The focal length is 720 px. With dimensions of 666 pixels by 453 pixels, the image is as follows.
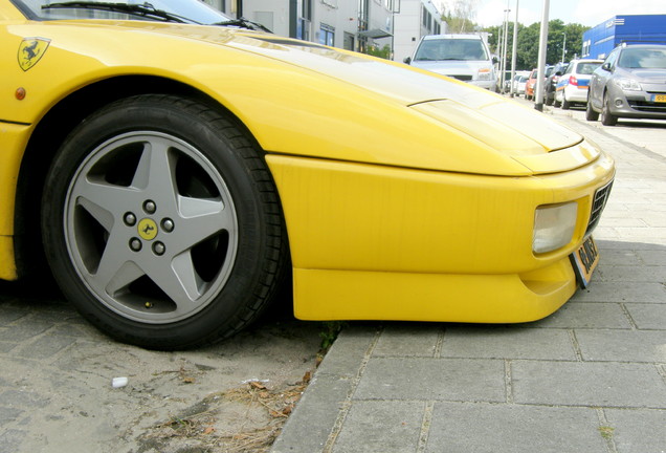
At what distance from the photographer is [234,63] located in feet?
7.23

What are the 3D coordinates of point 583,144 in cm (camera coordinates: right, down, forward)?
(93, -30, 266)

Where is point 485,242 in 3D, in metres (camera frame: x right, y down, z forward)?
(0.44, 0.05, 2.09)

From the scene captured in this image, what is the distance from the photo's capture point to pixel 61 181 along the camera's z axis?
234 cm

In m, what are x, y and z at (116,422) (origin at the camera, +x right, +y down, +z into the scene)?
(-0.59, 0.53, 1.97)

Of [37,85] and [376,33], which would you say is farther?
[376,33]

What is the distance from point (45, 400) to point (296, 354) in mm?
802

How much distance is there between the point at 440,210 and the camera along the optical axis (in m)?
2.06

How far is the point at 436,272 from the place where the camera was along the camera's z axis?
7.06ft

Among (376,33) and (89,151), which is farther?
(376,33)

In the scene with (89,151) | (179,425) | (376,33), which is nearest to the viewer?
(179,425)

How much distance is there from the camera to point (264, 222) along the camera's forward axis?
2.18 meters

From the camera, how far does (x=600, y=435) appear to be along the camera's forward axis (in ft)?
5.30

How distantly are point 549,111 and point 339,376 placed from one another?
19.9 metres

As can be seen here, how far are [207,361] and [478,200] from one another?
101 cm

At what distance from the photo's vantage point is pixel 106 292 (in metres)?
2.36

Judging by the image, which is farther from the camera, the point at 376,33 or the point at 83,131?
the point at 376,33

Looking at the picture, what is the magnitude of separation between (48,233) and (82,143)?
0.33m

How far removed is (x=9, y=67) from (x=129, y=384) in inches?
43.8

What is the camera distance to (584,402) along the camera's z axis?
1785 mm

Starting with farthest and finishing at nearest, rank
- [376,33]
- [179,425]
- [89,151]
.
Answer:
[376,33] → [89,151] → [179,425]

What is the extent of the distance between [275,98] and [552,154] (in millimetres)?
890

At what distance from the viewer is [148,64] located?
2.23 m
